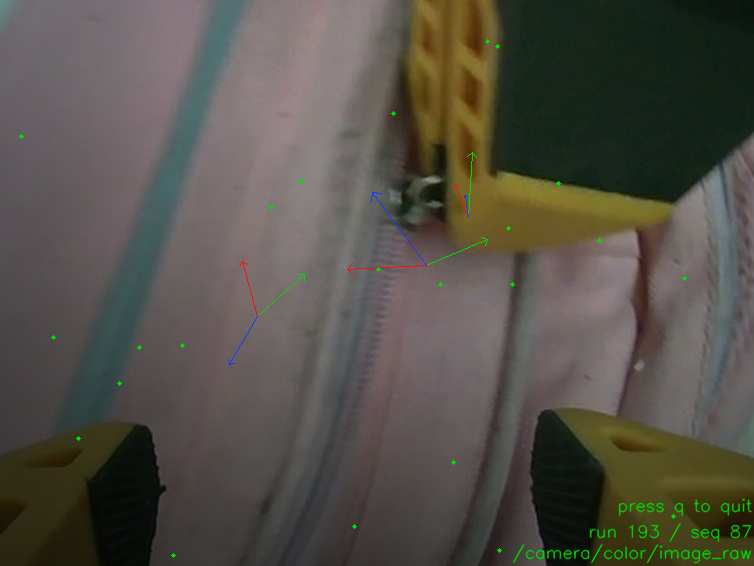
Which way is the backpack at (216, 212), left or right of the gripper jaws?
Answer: left
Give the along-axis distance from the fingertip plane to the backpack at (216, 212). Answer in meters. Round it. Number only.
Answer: 0.08
